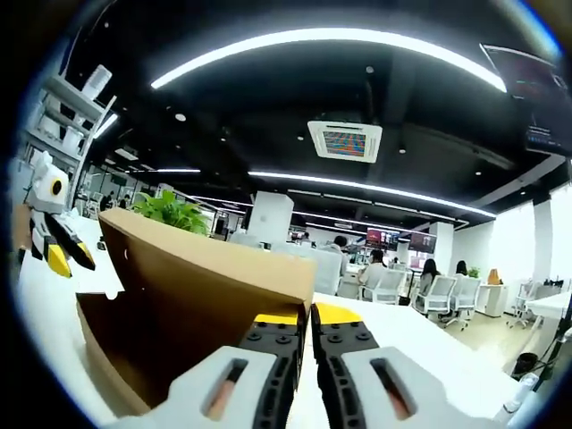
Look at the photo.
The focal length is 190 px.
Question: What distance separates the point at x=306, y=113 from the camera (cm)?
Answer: 223.2 centimeters

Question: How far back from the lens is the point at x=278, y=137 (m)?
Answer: 2.889 meters

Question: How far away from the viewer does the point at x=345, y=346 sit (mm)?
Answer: 66 millimeters

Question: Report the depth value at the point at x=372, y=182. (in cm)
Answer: 376.9 centimeters

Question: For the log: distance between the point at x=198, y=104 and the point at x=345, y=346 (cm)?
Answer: 319.4 centimeters

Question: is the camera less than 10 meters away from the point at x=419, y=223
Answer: Yes

